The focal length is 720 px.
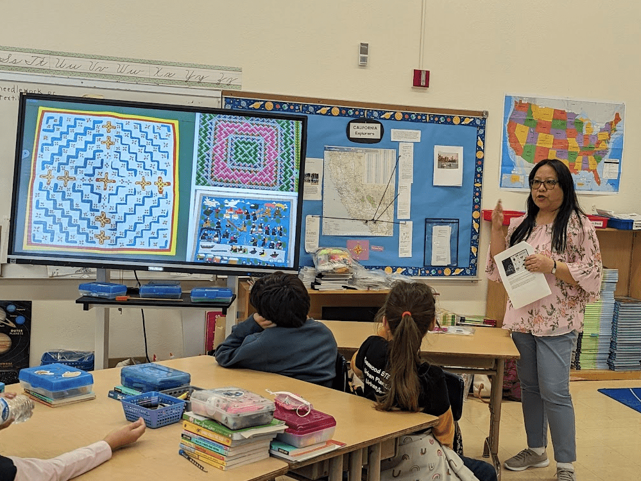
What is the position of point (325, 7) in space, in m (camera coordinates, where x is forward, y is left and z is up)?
(4.85, -0.04, 1.56)

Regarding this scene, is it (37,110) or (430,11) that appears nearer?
(37,110)

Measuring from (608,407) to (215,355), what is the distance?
302cm

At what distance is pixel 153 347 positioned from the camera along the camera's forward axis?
4.74 metres

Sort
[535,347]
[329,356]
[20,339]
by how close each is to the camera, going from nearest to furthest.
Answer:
[329,356] < [535,347] < [20,339]

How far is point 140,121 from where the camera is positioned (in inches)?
144

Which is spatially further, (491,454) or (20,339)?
(20,339)

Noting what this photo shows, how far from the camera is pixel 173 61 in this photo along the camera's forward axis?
15.2 ft

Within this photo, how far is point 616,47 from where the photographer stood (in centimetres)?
543

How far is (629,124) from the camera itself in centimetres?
548

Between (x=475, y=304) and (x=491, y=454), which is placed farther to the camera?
(x=475, y=304)

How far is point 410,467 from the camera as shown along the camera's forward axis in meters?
2.16

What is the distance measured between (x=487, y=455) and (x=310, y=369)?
153cm

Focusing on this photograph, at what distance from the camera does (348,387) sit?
2.75 m

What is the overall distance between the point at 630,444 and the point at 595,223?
70.9 inches

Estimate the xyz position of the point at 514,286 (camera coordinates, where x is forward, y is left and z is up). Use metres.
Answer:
(3.22, -0.87, -0.21)

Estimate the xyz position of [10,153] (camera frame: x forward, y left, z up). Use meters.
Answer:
(4.45, 1.86, 0.52)

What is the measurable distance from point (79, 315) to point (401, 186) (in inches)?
90.1

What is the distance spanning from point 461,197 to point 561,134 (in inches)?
36.9

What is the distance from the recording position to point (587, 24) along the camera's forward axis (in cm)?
535

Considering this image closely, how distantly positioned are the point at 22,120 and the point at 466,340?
7.81 feet

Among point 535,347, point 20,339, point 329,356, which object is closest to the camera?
point 329,356

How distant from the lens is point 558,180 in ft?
10.3
